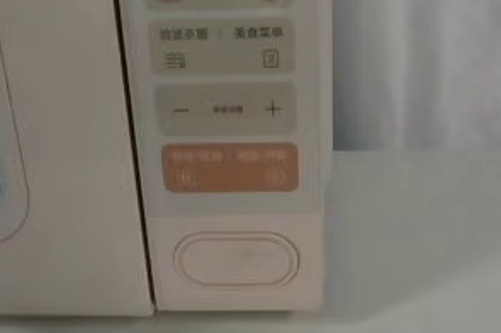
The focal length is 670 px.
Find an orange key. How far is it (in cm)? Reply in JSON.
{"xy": [233, 167], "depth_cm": 28.7}
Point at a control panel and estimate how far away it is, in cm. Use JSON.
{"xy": [236, 260], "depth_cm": 30.7}
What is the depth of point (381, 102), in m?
0.61
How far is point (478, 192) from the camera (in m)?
0.46
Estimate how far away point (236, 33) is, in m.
0.26
